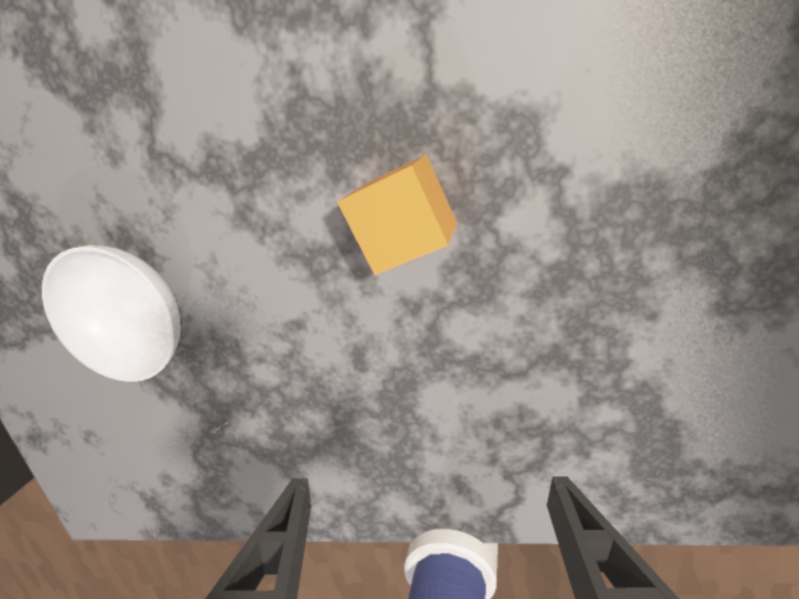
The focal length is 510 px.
Query: is the gripper right of the bowl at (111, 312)
True or false?
Result: True
Query: Which is in closer range of the fingertips, the block or the surface at (463, 86)?
Result: The block
Query: What lateral offset do the fingertips have to make up to be aligned with the surface at (665, 498)? Answer in inches.
Result: Right 8.7 in
Query: For pointing straight at the surface at (665, 498), is the needed shift up or down in the camera frame?
Result: Down
Query: Robot, how far forward along the gripper's pointing direction is the bowl from your fingertips? Answer in inches.
Result: 12.5 in
